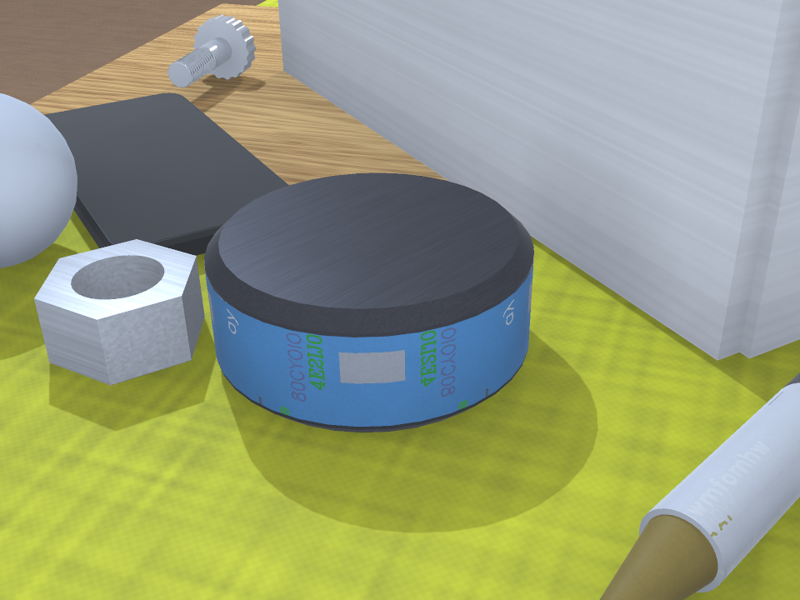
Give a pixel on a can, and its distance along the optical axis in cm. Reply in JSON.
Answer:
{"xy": [370, 300], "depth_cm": 22.1}

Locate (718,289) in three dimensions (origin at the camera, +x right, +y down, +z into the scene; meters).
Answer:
(0.081, -0.003, 0.248)

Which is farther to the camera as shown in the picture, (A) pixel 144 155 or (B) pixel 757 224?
(A) pixel 144 155

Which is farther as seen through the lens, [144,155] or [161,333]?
[144,155]

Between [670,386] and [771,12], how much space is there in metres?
0.094

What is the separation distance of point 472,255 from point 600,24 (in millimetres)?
77

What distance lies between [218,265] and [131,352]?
0.037m

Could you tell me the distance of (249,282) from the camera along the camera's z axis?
0.229 m

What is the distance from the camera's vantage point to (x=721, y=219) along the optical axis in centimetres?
24.1

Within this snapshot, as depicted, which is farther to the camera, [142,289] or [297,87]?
[297,87]

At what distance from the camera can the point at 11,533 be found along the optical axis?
208mm

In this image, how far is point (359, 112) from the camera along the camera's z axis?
1.354 ft

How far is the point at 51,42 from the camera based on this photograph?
2.852 meters

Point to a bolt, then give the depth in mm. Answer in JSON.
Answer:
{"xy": [215, 52], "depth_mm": 446}

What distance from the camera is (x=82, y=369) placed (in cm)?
25.7

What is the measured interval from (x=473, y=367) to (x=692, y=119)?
8.3cm

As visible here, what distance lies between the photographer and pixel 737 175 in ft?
0.764

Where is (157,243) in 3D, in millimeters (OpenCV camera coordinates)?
(-75, -17, 302)

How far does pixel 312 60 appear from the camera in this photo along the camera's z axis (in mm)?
443
